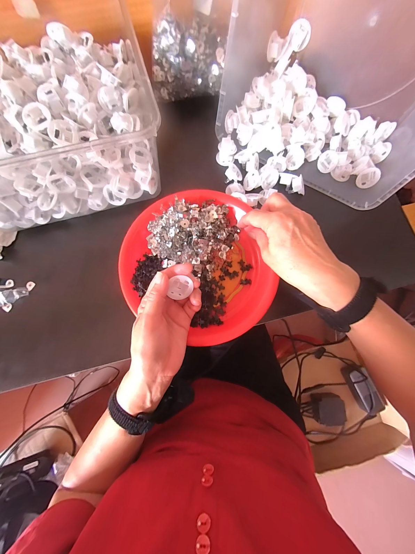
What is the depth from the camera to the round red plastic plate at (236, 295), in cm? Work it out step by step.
Opposite edges: (118, 276), (277, 276)
Actual size parallel to the image plane ≈ 23.9 cm
Size in pixels = 277 - 118 = 159 px
Focal length ≈ 200 px
Distance from the camera = focal length * actual size / size in pixels = 200 * 23.9 / 159 = 30.1 cm
